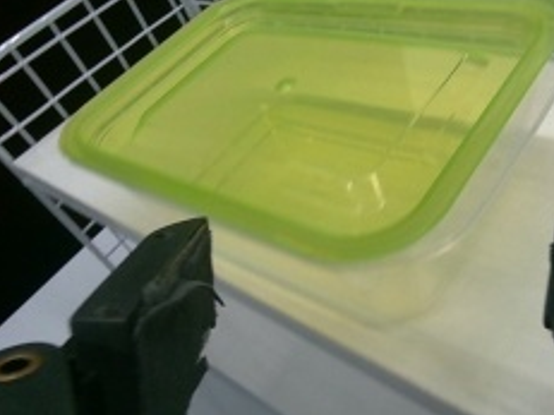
Q: Need depth of the point at 348,325 from the camera.
A: 23.4 cm
B: 15.5 cm
C: 35.2 cm
D: 10.3 cm
A: B
Q: Estimate the distance that separates the point at 348,325 and the point at 202,411.
A: 10.6 cm
B: 27.4 cm
C: 17.1 cm
A: B
Q: Could you work out the distance between the point at 214,368 and the point at 92,368?
A: 71.4 cm
B: 16.2 cm
C: 34.0 cm
A: C
